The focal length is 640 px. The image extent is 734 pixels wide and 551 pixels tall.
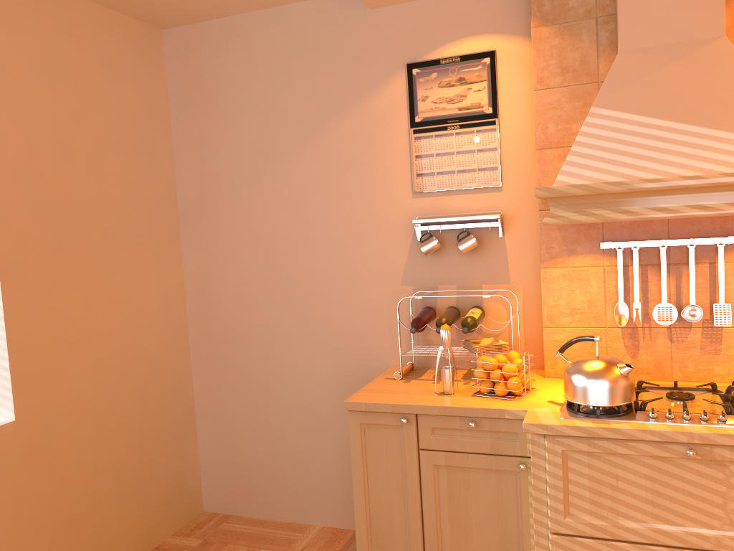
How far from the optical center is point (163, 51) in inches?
135

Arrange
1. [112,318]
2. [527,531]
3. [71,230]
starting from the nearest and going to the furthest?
[527,531] < [71,230] < [112,318]

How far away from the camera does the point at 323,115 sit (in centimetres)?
316

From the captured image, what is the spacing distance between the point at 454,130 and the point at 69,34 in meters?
1.78

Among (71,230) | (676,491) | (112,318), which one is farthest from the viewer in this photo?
(112,318)

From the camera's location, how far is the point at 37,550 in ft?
8.55

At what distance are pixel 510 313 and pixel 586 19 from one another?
1.23m

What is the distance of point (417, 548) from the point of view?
100 inches

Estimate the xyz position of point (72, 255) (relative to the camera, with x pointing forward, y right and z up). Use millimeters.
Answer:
(2815, -1306, 87)

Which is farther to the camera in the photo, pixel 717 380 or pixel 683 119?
pixel 717 380

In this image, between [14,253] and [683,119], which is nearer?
[683,119]

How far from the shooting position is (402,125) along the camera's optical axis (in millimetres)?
3021

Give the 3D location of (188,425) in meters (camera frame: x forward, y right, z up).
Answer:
(3.55, -1.00, -0.84)

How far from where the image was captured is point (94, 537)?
289cm

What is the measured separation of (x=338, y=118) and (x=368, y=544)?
1961 mm

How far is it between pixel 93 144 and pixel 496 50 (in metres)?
1.89

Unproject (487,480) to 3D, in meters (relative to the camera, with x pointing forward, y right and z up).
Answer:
(2.43, 0.46, -0.78)

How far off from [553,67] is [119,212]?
6.90ft

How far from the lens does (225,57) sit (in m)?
3.32

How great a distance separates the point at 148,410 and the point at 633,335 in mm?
2343

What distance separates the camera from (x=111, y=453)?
300 centimetres

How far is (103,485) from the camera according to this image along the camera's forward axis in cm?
295

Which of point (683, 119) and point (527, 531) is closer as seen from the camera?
point (683, 119)
